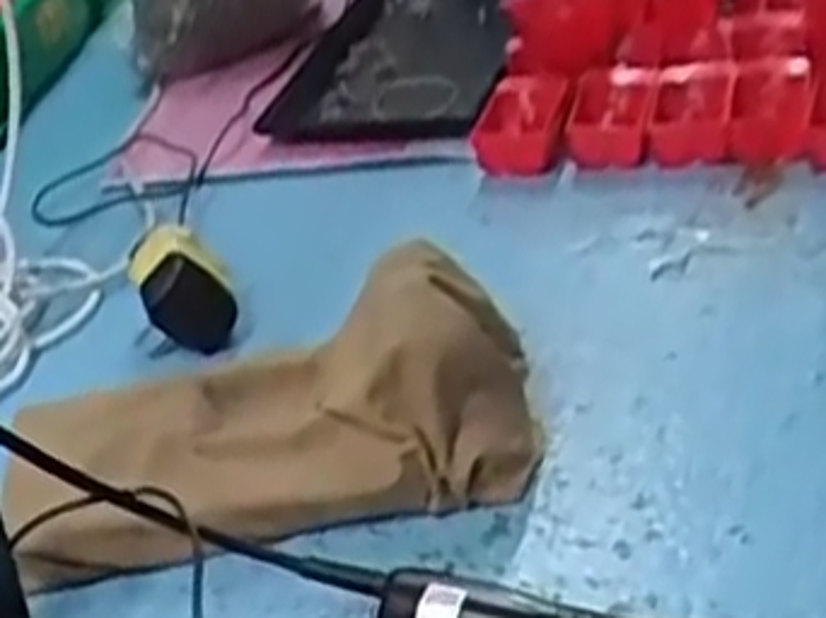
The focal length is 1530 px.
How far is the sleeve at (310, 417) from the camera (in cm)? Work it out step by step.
Opposite edges: (17, 431), (519, 337)
Real size ≈ 24.1 cm
Apparent size = √((519 - 17)² + (431 - 337)²) = 511 px
Depth = focal length · real size / apparent size = 1530 · 24.1 / 511 = 72.2 cm
